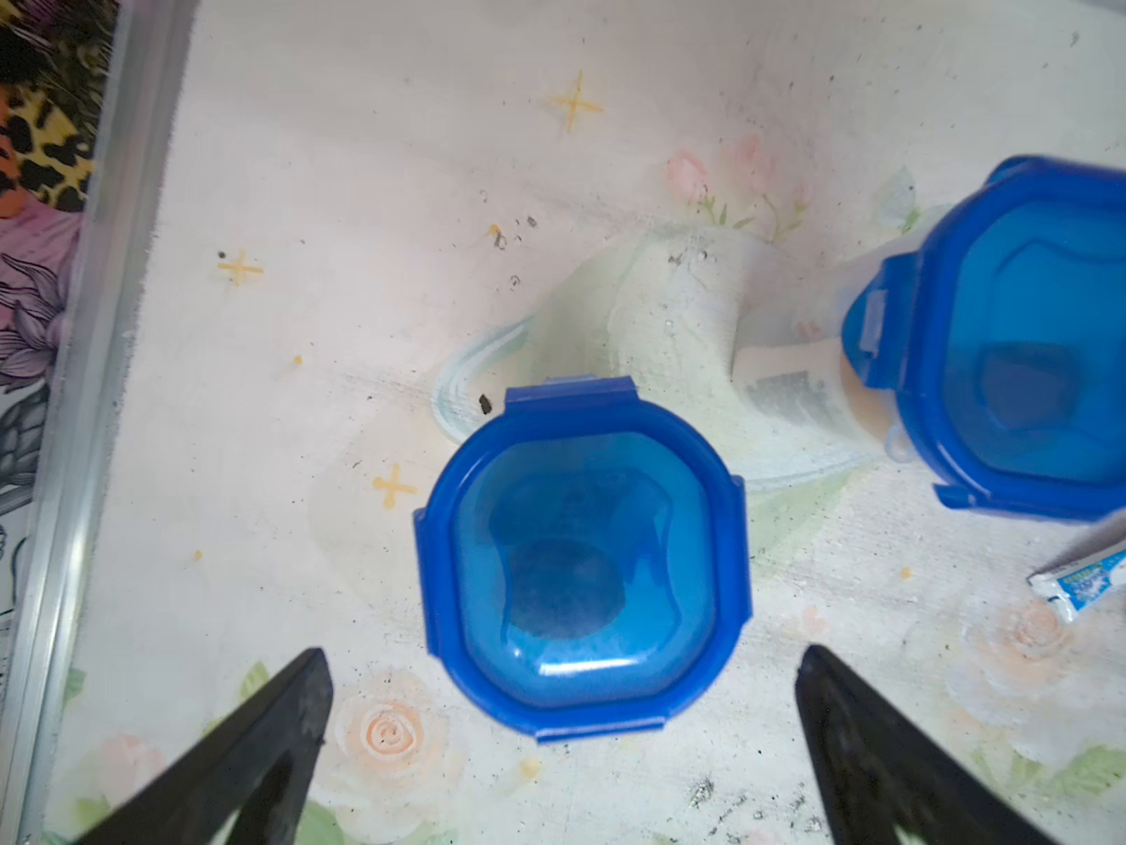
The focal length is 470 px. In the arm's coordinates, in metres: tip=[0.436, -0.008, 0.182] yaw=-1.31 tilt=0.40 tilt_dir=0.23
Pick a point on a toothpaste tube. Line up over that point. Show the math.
Toothpaste tube: pixel (1098, 570)
Going straight down, the gripper lands at: (568, 612)
Gap right in the image ~ 0.301 m
Gap up in the image ~ -0.047 m (as if seen from straight overhead; perspective puts the point's pixel above the landing spot)
Image right, in the arm's axes = (cos(yaw), sin(yaw)) = (cos(-1.31), sin(-1.31)) = (0.258, -0.966)
Image up, in the arm's axes = (-sin(yaw), cos(yaw)) = (0.966, 0.258)
Move = gap right * image right + gap up * image up = 0.301 * (0.258, -0.966) + (-0.047) * (0.966, 0.258) = (0.032, -0.303) m
Target = tip + move = (0.436, -0.008) + (0.032, -0.303) = (0.468, -0.311) m
Length of the move = sqrt(0.032**2 + (-0.303)**2) = 0.305 m
Lined up to begin with (within 0.02 m)? 0.305 >= 0.02, so no
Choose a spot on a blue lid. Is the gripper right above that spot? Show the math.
Blue lid: pixel (581, 532)
Going straight down, the gripper lands at: (568, 612)
Gap right in the image ~ 0.003 m
Gap up in the image ~ 0.020 m
Image right, in the arm's axes = (cos(yaw), sin(yaw)) = (cos(-1.31), sin(-1.31)) = (0.258, -0.966)
Image up, in the arm's axes = (-sin(yaw), cos(yaw)) = (0.966, 0.258)
Move = gap right * image right + gap up * image up = 0.003 * (0.258, -0.966) + 0.020 * (0.966, 0.258) = (0.020, 0.002) m
Target = tip + move = (0.436, -0.008) + (0.020, 0.002) = (0.456, -0.006) m
Length of the move = sqrt(0.020**2 + 0.002**2) = 0.02010 m
Lined up (within 0.02 m)? 0.02010 >= 0.02, so no
